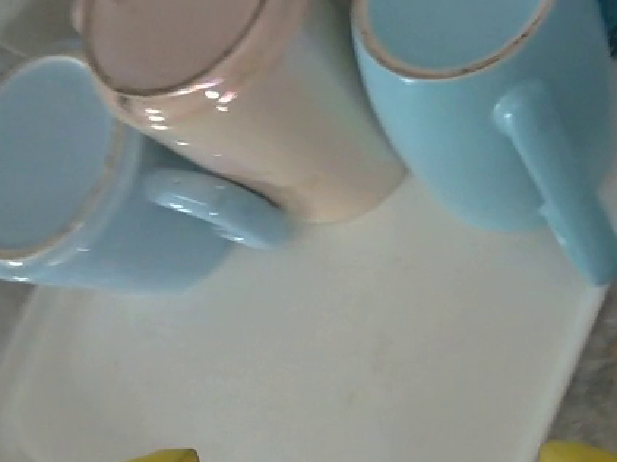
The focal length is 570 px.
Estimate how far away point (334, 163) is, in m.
0.215
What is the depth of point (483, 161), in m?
0.173
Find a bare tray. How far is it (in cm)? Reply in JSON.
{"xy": [332, 373], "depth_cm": 25.1}
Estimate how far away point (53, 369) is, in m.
0.311
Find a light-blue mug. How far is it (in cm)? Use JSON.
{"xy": [472, 51], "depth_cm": 14.5}
